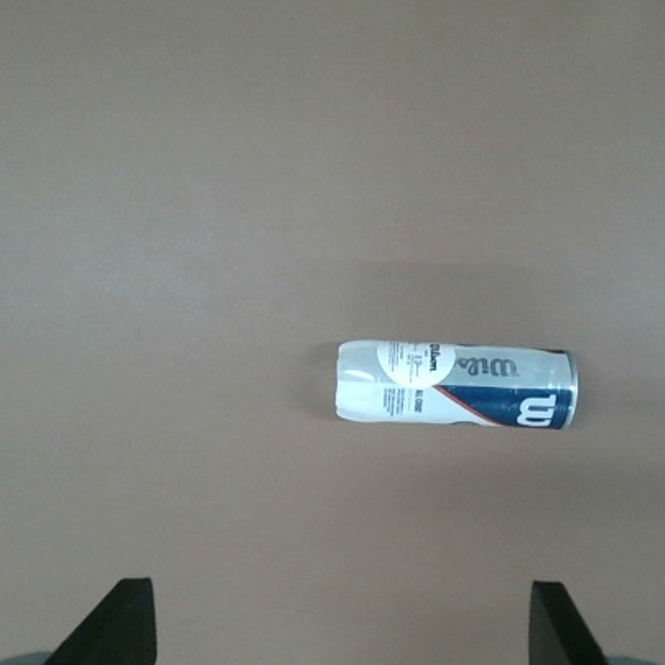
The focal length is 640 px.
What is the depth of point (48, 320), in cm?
61.0
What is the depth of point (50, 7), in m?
0.584
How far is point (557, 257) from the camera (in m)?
0.623
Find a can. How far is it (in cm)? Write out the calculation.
Position in the image: (389, 379)
Opposite edges: (338, 380), (578, 389)
Span in pixels = sqrt((578 - 338)^2 + (389 - 380)^2) = 240 px
Physical span: about 21.1 cm
Distance = focal length * physical span / span in pixels = 640 * 21.1 / 240 = 56.3 cm
